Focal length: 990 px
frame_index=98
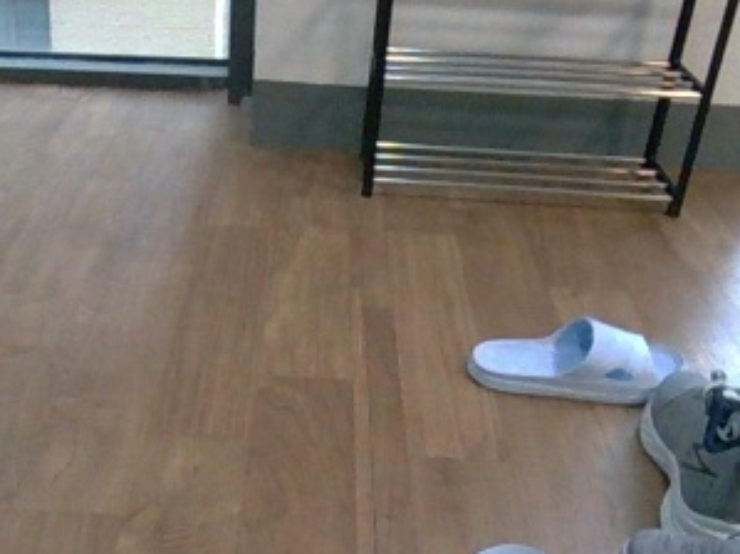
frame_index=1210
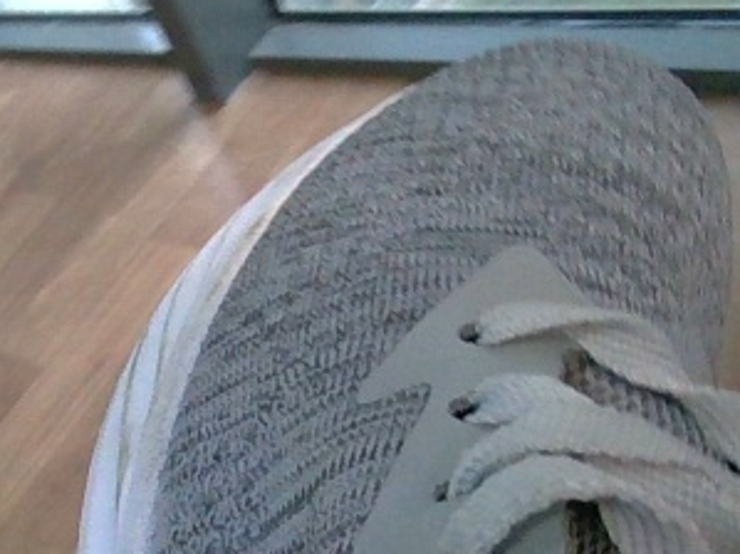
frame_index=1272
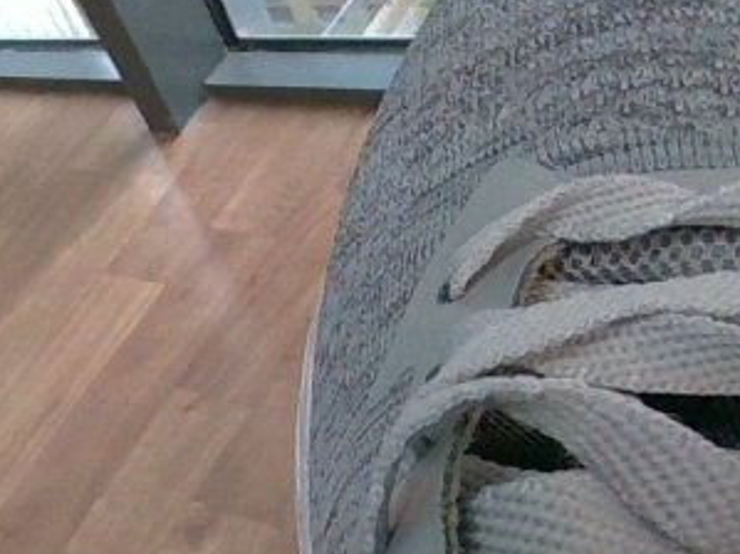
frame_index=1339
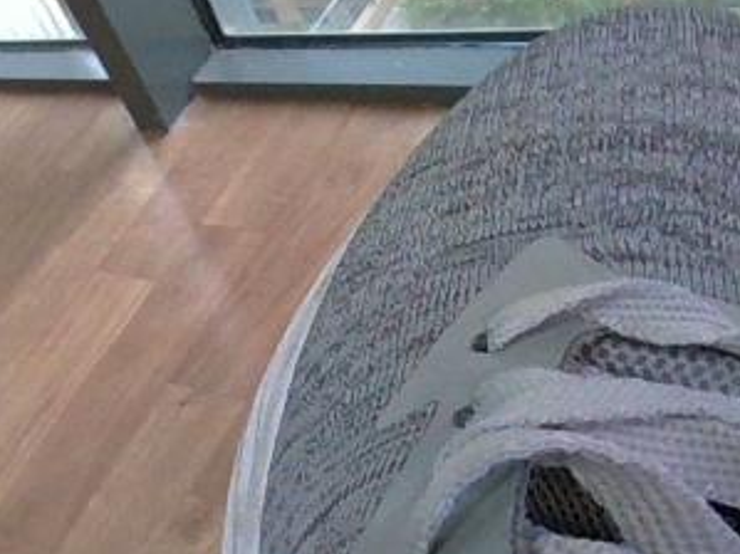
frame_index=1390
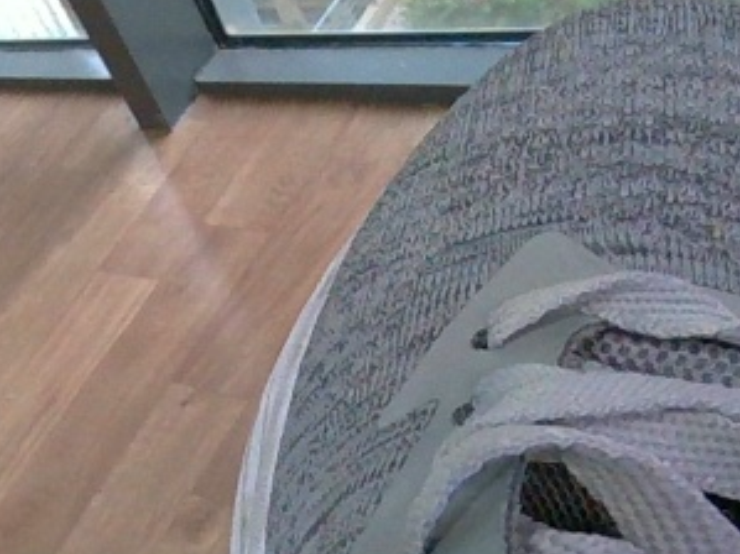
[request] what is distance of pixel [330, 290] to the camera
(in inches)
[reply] approximately 6.2 inches
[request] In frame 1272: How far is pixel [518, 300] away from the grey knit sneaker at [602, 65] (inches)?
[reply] approximately 1.8 inches
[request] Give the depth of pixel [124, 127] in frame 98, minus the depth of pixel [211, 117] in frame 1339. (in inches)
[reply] 21.5 inches
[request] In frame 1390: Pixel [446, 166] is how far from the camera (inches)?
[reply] approximately 6.3 inches
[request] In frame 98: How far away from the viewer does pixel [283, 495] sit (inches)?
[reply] approximately 36.2 inches
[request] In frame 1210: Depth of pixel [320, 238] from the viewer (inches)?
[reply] approximately 5.5 inches
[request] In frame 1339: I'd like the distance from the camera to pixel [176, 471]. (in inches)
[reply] approximately 36.1 inches
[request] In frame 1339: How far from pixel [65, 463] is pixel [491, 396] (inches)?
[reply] approximately 37.4 inches
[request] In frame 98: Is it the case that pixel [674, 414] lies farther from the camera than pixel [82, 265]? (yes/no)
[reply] no
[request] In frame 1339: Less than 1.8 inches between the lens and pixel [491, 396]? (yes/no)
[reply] no
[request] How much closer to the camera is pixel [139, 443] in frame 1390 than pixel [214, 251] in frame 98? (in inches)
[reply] 18.4 inches
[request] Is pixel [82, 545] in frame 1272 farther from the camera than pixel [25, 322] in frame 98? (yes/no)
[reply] no
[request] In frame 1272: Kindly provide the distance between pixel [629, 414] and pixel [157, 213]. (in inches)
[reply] approximately 46.7 inches
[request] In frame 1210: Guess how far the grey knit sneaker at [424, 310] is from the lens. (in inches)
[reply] approximately 4.9 inches
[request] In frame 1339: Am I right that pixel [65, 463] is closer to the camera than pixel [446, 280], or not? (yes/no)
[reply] no
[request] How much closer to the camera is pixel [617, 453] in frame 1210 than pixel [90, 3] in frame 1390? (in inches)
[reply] 47.2 inches
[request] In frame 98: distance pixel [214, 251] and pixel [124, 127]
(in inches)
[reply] approximately 23.9 inches
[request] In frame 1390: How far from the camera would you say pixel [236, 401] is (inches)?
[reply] approximately 37.8 inches
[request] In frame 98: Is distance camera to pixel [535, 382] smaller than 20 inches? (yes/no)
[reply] no
